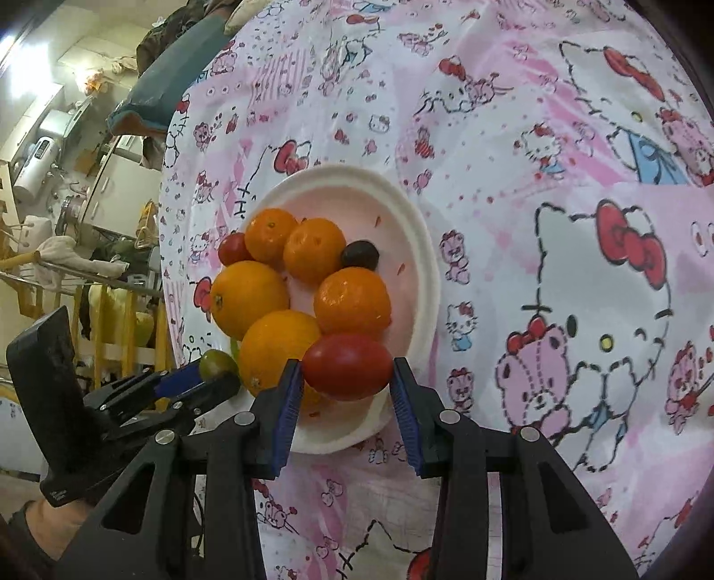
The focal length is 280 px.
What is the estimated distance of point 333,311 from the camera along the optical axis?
0.471 feet

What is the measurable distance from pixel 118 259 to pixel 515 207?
7.783ft

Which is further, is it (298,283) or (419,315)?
(298,283)

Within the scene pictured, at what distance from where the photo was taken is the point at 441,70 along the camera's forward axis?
0.142 m

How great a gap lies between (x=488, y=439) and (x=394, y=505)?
0.099m

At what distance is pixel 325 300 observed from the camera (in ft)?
0.482

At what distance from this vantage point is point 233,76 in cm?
29.3

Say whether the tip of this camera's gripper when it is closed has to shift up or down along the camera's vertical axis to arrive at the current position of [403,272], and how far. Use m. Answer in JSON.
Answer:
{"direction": "up", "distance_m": 0.050}

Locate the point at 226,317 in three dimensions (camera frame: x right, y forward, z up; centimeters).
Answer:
(-8.4, 17.9, -1.4)

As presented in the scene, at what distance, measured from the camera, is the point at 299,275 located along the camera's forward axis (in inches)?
7.09

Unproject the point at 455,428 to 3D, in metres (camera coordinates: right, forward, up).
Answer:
(0.032, 0.069, -0.038)

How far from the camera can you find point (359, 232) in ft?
0.591

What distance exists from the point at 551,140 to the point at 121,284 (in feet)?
5.072

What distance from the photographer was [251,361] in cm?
14.7

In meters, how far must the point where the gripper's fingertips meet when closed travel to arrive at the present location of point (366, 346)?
0.024

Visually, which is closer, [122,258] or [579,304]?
[579,304]

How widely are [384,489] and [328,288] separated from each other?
12.4cm

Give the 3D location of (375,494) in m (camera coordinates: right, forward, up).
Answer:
(0.018, 0.136, -0.120)

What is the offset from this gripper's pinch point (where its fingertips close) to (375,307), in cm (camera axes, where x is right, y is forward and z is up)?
(1.4, 1.3, 3.1)

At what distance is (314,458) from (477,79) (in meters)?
0.299

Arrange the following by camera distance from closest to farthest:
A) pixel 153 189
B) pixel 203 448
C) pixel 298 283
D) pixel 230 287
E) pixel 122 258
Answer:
pixel 203 448 < pixel 230 287 < pixel 298 283 < pixel 122 258 < pixel 153 189

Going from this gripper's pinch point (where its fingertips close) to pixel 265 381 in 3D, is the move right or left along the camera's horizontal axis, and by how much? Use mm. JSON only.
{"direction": "left", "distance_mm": 45}

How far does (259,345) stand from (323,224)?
8.5cm

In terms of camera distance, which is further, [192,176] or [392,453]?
[192,176]

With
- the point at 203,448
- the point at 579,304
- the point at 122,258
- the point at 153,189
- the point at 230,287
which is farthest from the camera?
the point at 153,189

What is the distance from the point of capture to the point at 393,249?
0.522 feet

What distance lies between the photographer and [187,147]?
1.042 ft
